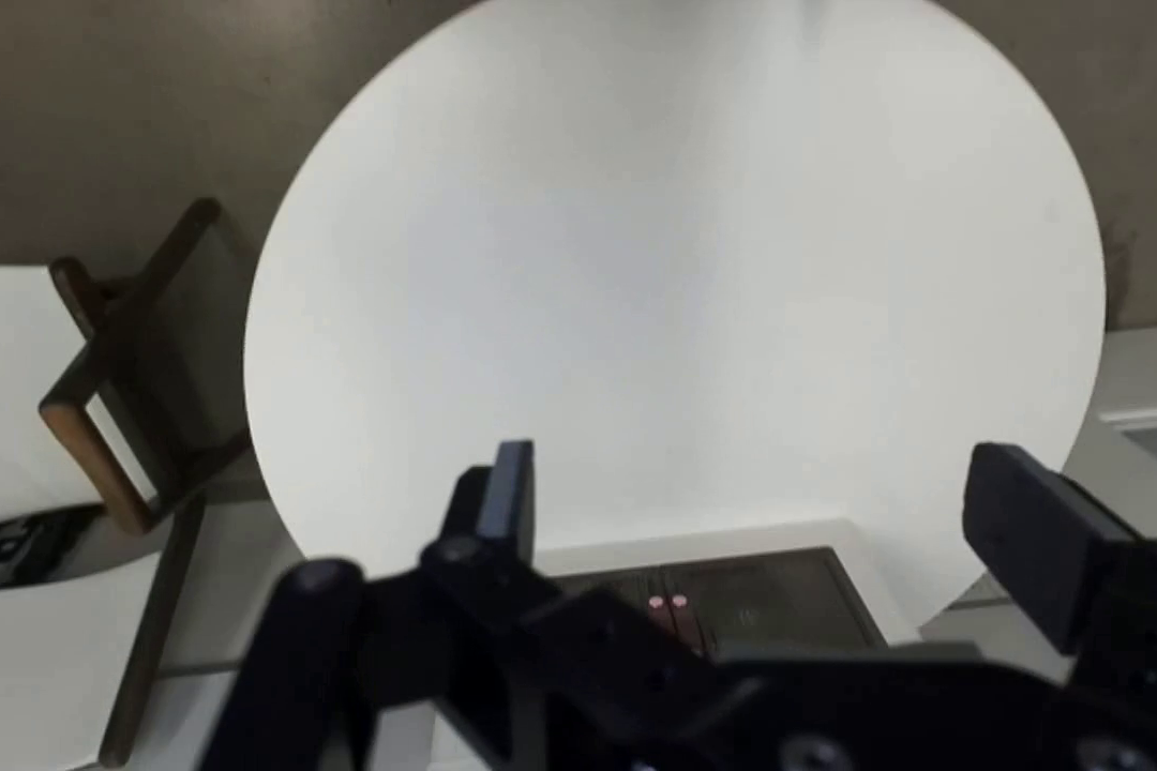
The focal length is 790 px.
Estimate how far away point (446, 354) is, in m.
0.815
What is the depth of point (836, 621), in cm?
80.4
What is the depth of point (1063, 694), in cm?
7.9
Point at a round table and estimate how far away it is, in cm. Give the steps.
Pixel: (681, 268)
Opposite edges: (268, 239), (1102, 346)
Span in the image = √((1102 − 268)² + (346 − 239)²) = 841 px
True span ≈ 86.8 cm
Depth = focal length × true span / span in the image = 790 × 86.8 / 841 = 81.5 cm
